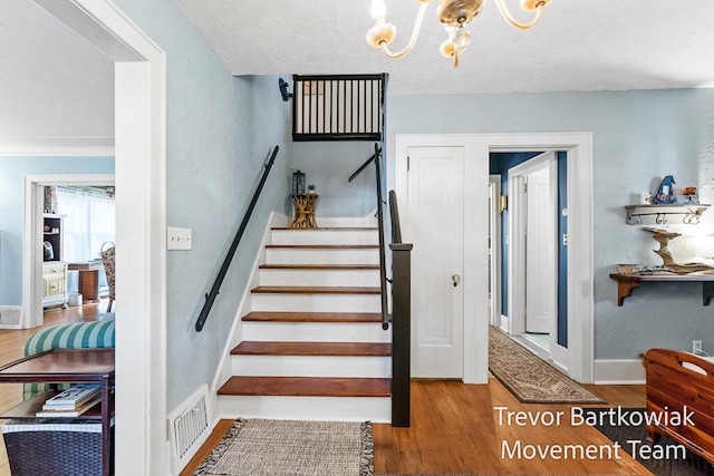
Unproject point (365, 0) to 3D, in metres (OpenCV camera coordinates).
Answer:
(0.04, -1.21, 1.79)

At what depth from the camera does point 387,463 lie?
6.09 ft

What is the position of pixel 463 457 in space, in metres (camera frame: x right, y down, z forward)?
(0.58, 1.20, 1.91)

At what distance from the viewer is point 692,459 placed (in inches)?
74.7

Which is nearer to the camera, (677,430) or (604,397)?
(677,430)

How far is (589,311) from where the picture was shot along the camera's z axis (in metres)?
2.94

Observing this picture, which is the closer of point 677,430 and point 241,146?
point 677,430

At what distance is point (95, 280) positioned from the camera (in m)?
7.25

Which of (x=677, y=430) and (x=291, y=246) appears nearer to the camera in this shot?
(x=677, y=430)

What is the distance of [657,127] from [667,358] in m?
2.08

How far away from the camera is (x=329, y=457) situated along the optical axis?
1879mm

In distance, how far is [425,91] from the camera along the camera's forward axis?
296 centimetres

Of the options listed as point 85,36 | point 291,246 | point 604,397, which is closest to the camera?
point 85,36

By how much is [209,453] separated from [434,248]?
2.16 meters

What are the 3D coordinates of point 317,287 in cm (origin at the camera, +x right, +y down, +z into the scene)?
(-36, 44, 317)

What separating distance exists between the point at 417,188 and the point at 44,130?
4434 mm

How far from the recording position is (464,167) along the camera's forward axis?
2.99 metres

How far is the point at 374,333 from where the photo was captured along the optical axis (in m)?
2.69

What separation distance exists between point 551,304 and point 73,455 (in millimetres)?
3749

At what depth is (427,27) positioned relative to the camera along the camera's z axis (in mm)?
2047

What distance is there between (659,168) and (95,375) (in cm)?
412

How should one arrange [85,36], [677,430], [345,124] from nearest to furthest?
[85,36] < [677,430] < [345,124]

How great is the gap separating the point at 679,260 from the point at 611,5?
7.21 ft
